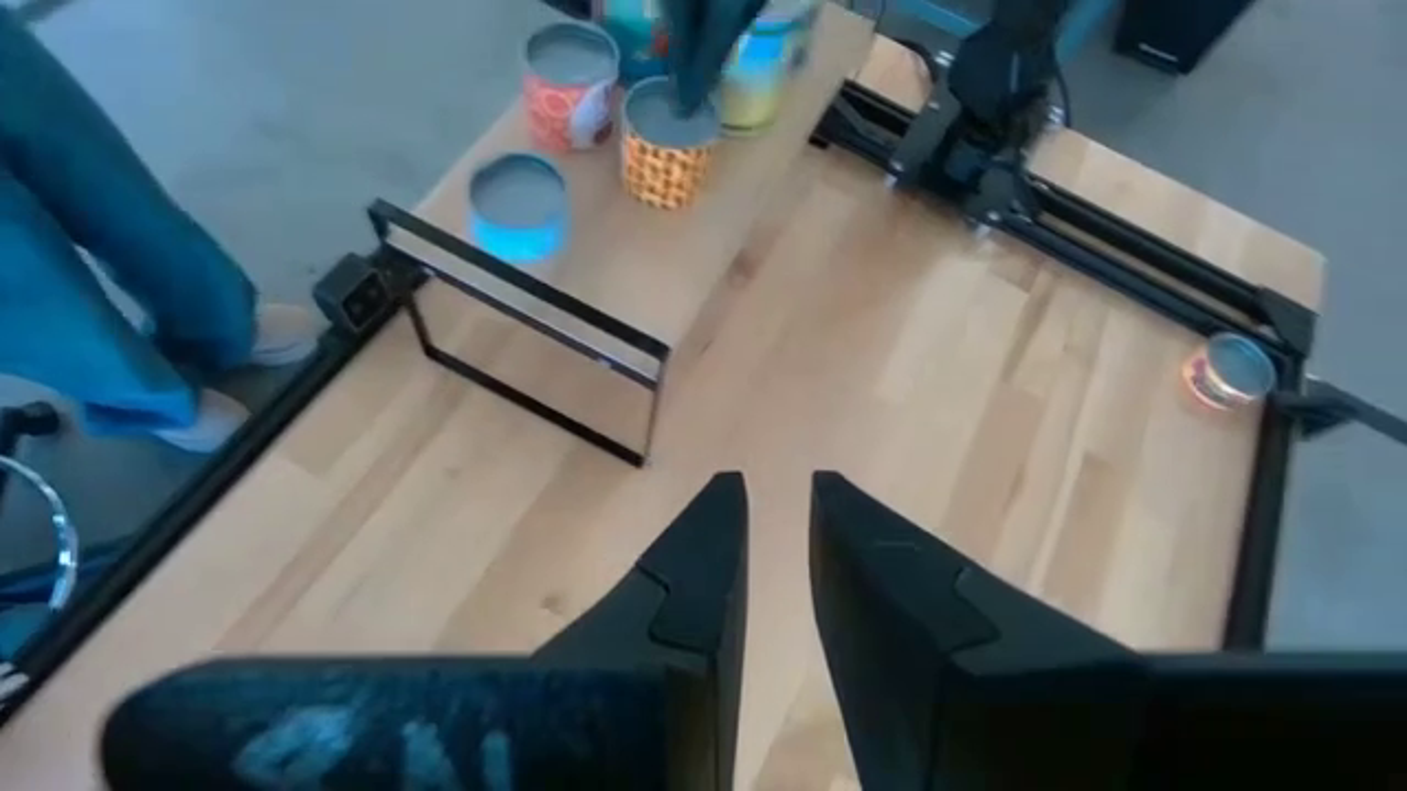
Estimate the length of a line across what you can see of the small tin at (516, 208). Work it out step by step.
Real size ≈ 6.0 cm
Endpoints: (469, 208), (568, 208)
Size in the image = 568 − 469 = 99 px
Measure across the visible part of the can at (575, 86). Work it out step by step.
Real size ≈ 5.8 cm
Endpoints: (524, 86), (612, 86)
Size in the image = 612 − 524 = 88 px
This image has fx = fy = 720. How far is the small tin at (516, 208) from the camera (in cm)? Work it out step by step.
Depth = focal length × real size ÷ size in the image = 720 × 6.0 ÷ 99 = 43.6 cm
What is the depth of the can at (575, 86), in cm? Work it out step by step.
Depth = focal length × real size ÷ size in the image = 720 × 5.8 ÷ 88 = 47.5 cm
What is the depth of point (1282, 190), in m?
2.147
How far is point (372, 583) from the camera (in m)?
0.497
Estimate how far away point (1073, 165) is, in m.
0.788
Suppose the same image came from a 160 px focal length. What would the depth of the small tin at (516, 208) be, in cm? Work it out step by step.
Depth = focal length × real size ÷ size in the image = 160 × 6.0 ÷ 99 = 9.7 cm
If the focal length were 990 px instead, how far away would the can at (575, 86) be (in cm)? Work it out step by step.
Depth = focal length × real size ÷ size in the image = 990 × 5.8 ÷ 88 = 65.2 cm
